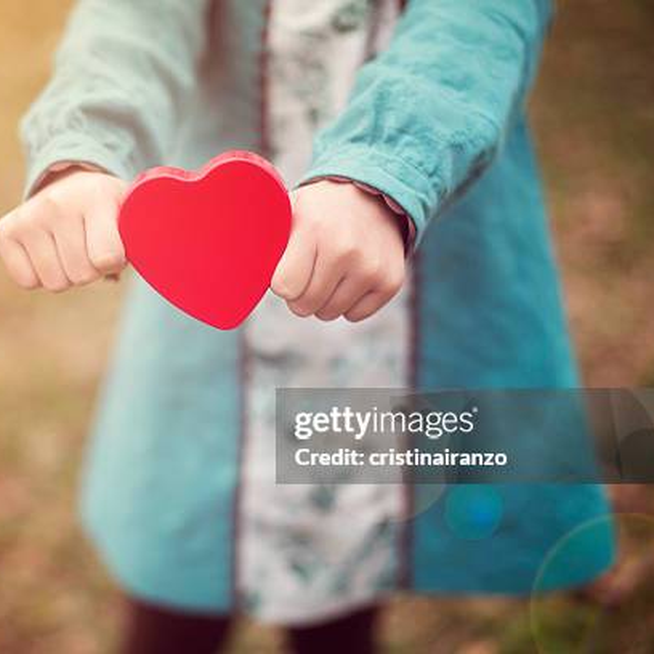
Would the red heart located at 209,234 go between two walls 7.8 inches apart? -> Yes.
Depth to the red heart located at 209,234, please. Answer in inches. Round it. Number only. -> 27
